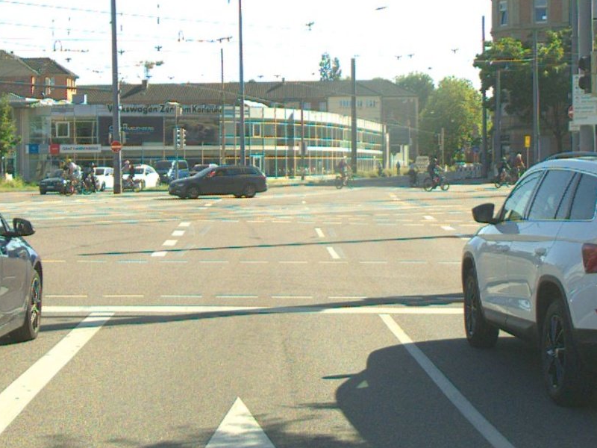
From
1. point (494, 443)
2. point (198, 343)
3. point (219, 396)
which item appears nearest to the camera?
point (494, 443)

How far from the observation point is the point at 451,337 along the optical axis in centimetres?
1175

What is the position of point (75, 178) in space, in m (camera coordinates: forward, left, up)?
(62.35, 11.66, 2.25)

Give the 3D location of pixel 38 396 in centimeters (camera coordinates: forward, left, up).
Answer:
(820, 178, -112)

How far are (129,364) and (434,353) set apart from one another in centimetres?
276

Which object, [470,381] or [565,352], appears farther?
[470,381]

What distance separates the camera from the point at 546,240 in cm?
895

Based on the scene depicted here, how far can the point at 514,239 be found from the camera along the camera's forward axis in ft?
32.4

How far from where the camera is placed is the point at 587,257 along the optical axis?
8022 mm

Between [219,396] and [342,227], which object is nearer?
[219,396]

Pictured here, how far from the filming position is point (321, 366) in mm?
9775

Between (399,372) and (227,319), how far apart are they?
139 inches

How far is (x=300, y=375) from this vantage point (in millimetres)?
9317

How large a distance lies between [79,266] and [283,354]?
31.9 feet

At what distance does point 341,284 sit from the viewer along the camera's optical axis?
16.7m

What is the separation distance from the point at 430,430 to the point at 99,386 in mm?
2541

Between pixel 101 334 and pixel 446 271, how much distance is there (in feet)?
29.6

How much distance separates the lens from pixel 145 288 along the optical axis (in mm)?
15721

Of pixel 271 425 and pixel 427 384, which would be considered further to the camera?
pixel 427 384

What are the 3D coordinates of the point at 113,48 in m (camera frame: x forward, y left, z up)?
(64.16, 9.95, 9.01)

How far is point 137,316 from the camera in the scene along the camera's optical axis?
12.7 metres

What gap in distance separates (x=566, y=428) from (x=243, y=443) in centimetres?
205

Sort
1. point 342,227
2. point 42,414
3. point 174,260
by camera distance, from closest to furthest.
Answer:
point 42,414 → point 174,260 → point 342,227
